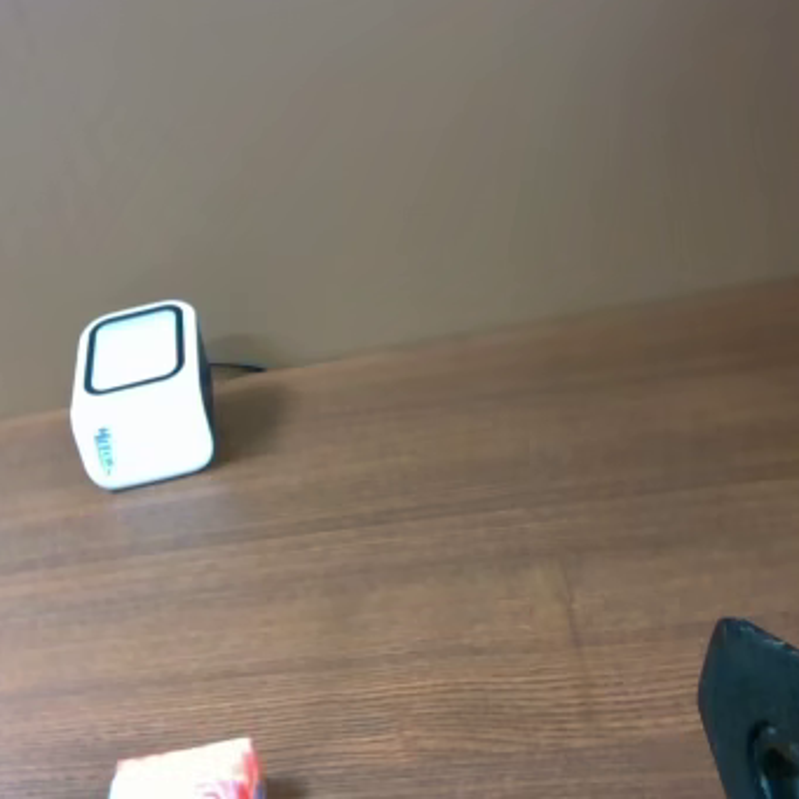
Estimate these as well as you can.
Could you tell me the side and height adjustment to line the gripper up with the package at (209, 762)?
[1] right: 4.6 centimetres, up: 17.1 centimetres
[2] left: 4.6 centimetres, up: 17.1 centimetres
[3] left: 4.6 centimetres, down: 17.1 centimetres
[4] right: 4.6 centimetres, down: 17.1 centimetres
[3]

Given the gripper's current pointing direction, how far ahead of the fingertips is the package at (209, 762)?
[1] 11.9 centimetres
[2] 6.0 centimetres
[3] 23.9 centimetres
[1]

